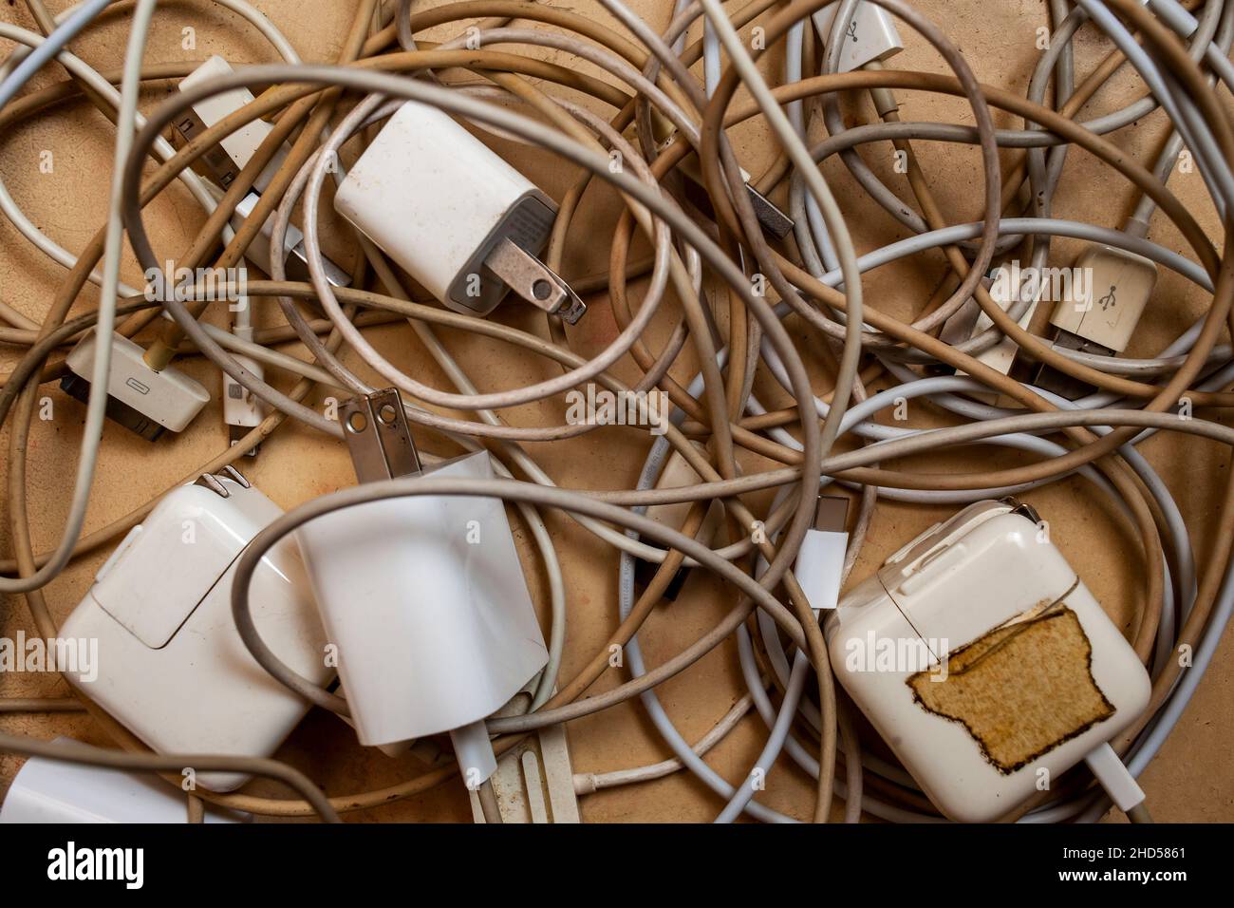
How far into the scene is the dirty white plastic casing near (961, 613), counting from the camera, in mm? Leave out the unit.

215

Quick one: depth of the peeling sticker on charger, in mm? Leave out the unit.

215

So how far away from us is the white power adapter near (420, 596) in this picture, in mm? Leave out the unit.

203

How far back from the lens is the small metal contact pin near (379, 436), in mm? Leave out the unit.

210

The white usb plug near (456, 215) is how far from the point at (747, 660), in mm? Leave out the unit.

106

Tell me how far it is between the small metal contact pin near (379, 436) and the usb-a connector near (823, 554). Answer in mm. Leave out the unit.

89

Report the depth value at the usb-a connector near (823, 554). Answer in mm. Leave out the unit.

229

What's the z-distance of the white usb plug near (456, 215) from the camera, in mm? Leave out the unit.

217

